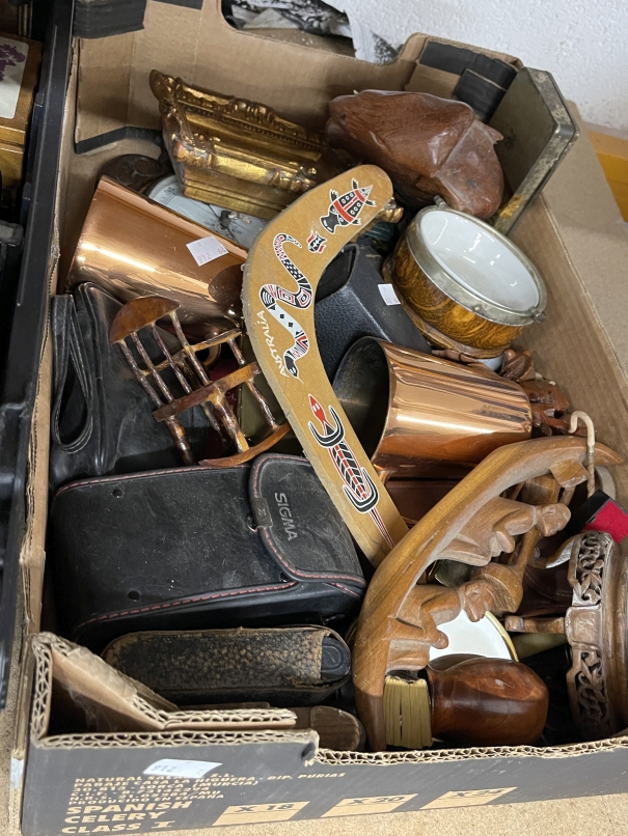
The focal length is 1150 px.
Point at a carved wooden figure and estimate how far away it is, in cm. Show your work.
Position in the image: (456, 539)
Edge pixels: (356, 704), (555, 437)
Size in pixels = sqrt((555 - 356)**2 + (704 - 437)**2) = 333 px
Real size ~ 19.6 cm
Distance from the camera = focal length * real size / size in pixels = 1150 * 19.6 / 333 = 67.7 cm
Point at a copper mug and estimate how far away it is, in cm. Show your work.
Position in the image: (427, 408)
Edge pixels: (333, 387), (530, 433)
Size in pixels = sqrt((530 - 333)**2 + (433 - 387)**2) = 202 px
Real size ~ 13.4 cm
Distance from the camera = focal length * real size / size in pixels = 1150 * 13.4 / 202 = 76.3 cm
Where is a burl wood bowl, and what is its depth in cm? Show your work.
Position in the image: (465, 282)
Edge pixels: (407, 232), (523, 328)
Size in pixels = sqrt((523 - 407)**2 + (328 - 232)**2) = 151 px
Real size ~ 10.8 cm
Distance from the camera = focal length * real size / size in pixels = 1150 * 10.8 / 151 = 82.3 cm
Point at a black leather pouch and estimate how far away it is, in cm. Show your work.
Position in the image: (200, 551)
Edge pixels: (48, 554), (353, 548)
Size in pixels = sqrt((353 - 48)**2 + (554 - 548)**2) = 305 px
Real size ~ 17.0 cm
Distance from the camera = focal length * real size / size in pixels = 1150 * 17.0 / 305 = 64.1 cm
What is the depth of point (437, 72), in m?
0.911
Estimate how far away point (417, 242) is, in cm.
81.1
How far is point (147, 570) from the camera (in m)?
0.625
